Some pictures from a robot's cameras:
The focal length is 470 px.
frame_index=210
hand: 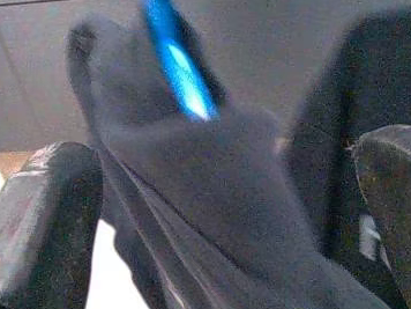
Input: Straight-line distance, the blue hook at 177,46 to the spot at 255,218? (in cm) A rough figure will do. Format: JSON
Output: {"answer_cm": 5}
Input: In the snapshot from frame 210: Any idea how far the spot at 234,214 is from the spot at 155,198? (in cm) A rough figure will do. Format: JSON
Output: {"answer_cm": 2}
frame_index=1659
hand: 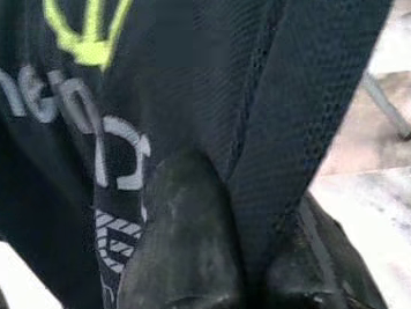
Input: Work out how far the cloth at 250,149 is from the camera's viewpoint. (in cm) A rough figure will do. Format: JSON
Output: {"answer_cm": 7}
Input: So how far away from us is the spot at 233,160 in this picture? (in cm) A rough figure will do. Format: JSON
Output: {"answer_cm": 7}
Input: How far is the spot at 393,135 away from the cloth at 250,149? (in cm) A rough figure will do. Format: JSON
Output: {"answer_cm": 111}
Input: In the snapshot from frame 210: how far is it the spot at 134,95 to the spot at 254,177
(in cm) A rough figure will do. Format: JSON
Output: {"answer_cm": 5}
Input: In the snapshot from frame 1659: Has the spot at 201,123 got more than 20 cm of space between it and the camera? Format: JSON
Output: {"answer": false}
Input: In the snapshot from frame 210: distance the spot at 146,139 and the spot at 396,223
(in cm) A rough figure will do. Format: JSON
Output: {"answer_cm": 6}
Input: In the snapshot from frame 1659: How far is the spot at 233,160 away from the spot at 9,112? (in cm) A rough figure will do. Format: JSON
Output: {"answer_cm": 17}
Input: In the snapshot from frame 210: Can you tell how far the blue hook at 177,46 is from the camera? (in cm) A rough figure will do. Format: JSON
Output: {"answer_cm": 13}
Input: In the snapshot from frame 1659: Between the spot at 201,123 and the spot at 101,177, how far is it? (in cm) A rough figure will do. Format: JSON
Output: {"answer_cm": 8}
